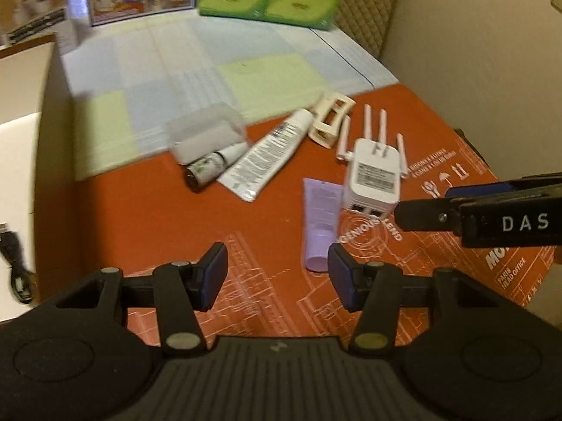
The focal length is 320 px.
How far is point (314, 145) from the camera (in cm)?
40.3
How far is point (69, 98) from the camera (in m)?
0.35
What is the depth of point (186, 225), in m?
0.31
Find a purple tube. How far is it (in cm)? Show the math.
Position in the image: (323, 196)
Opposite edges: (305, 224), (337, 228)
Span in the image = √((337 - 305)² + (228 - 224)²) = 32 px
Physical span ≈ 3.2 cm
Distance = focal length · physical span / span in the image = 320 · 3.2 / 32 = 32.0 cm
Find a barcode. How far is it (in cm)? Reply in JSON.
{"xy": [371, 176], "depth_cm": 33.9}
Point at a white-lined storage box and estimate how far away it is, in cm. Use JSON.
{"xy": [7, 107], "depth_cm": 32.5}
